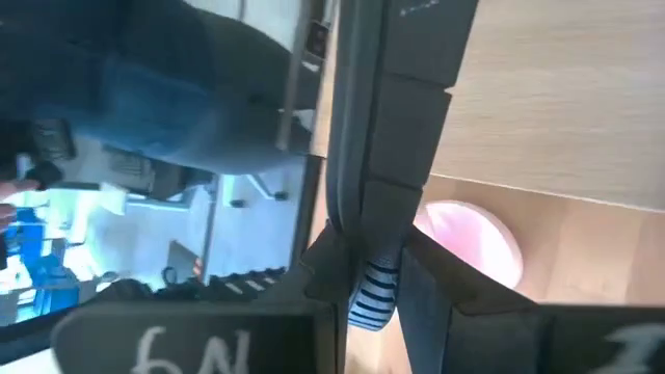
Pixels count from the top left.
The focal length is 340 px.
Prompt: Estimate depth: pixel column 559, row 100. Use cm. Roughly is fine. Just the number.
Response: 16

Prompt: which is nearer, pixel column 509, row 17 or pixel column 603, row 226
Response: pixel column 509, row 17

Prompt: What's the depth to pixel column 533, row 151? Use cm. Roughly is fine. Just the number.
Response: 17

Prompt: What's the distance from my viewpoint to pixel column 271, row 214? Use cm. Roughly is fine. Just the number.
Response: 194

